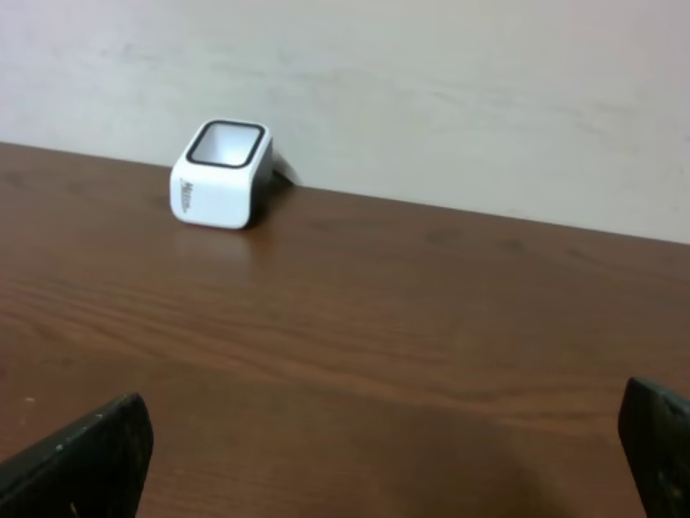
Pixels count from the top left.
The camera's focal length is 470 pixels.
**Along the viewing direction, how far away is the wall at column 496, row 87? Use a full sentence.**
In this image, the depth of the wall at column 496, row 87 is roughly 51.2 centimeters.

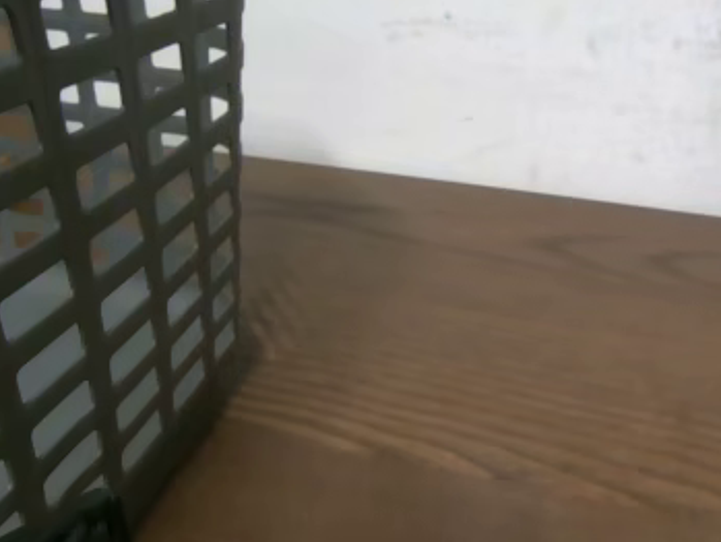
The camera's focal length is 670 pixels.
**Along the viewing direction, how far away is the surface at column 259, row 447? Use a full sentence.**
In this image, the depth of the surface at column 259, row 447 is roughly 33.5 centimeters.

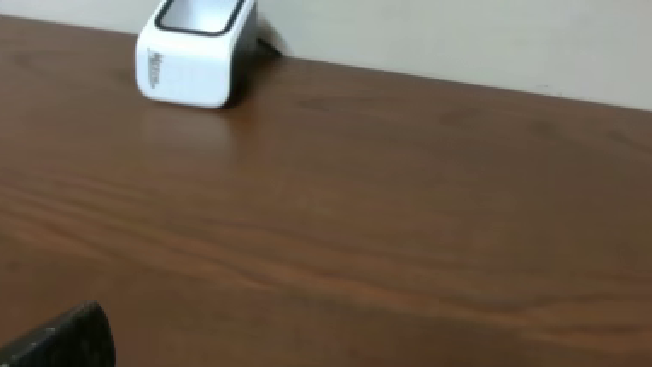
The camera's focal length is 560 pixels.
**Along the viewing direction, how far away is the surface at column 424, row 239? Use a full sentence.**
In this image, the depth of the surface at column 424, row 239 is roughly 36.9 centimeters.

